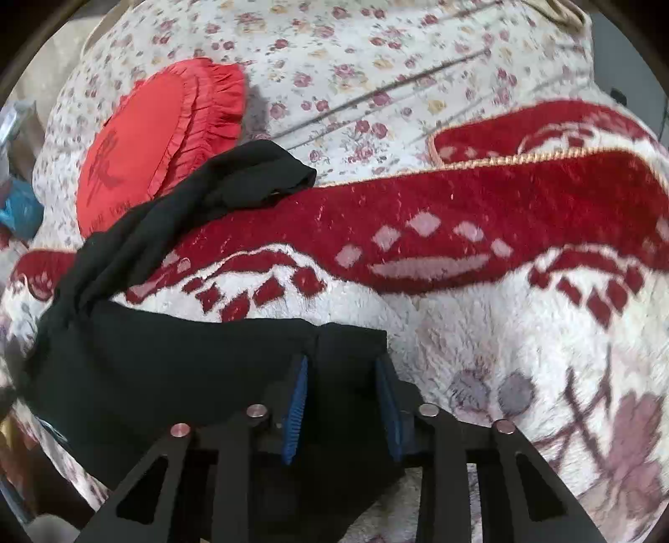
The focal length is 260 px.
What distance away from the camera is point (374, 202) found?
20.4cm

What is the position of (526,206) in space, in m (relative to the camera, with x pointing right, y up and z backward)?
(0.158, 0.074, -0.162)

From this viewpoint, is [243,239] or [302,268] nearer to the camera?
[302,268]

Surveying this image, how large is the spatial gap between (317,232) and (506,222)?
0.149 m

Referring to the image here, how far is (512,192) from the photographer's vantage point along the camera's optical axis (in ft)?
0.558

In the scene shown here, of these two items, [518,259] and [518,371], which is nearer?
[518,371]

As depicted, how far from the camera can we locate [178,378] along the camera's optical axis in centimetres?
12.5

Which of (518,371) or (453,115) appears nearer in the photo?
(518,371)

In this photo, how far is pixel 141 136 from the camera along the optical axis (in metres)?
0.226

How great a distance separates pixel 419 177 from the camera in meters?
0.210

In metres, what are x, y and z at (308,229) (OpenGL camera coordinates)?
(-0.022, 0.054, -0.202)

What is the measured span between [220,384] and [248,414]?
63mm

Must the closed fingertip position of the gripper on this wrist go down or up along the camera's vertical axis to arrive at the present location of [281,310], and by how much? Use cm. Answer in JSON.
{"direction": "up", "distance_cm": 2.7}

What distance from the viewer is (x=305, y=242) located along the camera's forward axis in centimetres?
19.3

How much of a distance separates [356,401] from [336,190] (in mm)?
192

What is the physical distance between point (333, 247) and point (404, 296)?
0.223 feet

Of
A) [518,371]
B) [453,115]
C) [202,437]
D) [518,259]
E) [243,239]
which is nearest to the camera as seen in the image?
[202,437]

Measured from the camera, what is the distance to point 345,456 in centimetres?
10.0

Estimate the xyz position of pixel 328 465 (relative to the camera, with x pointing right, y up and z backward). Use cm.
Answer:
(-0.4, -7.6, -9.7)

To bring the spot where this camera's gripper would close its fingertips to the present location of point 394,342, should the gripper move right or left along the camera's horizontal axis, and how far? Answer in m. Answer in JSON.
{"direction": "right", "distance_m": 0.029}

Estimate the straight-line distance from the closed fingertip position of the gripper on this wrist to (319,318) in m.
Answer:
0.036

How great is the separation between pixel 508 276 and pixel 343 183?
0.177m

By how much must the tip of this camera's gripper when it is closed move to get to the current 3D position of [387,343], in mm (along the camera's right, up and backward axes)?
(26, 11, -4)

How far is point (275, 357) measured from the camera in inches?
4.99

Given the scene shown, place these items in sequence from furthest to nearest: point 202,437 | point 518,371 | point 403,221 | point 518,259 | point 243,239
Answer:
1. point 243,239
2. point 403,221
3. point 518,259
4. point 518,371
5. point 202,437

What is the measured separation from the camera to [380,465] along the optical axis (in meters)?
0.098

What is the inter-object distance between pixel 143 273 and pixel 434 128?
0.414 meters
